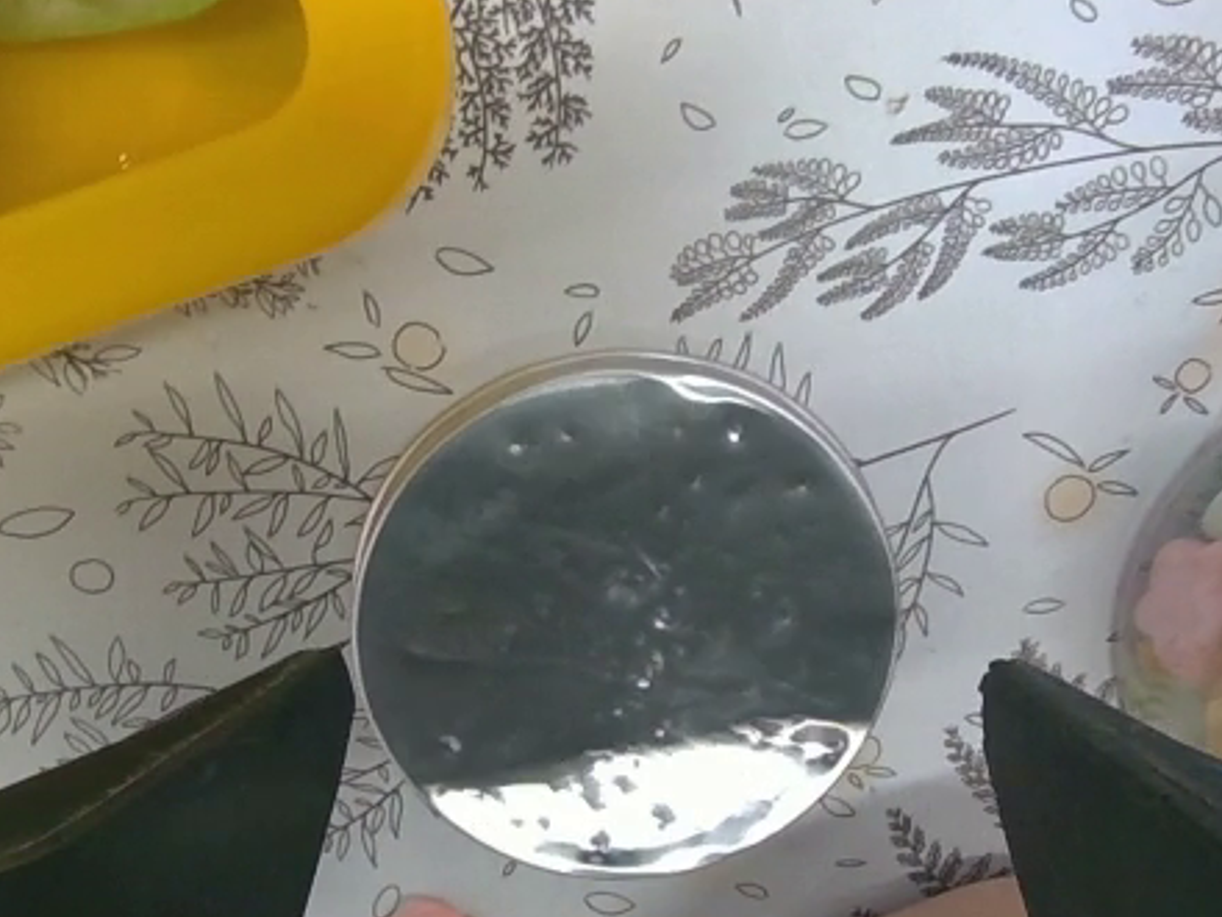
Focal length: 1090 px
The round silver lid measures 80 mm across.
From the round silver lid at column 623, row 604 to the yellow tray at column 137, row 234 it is 82 mm.
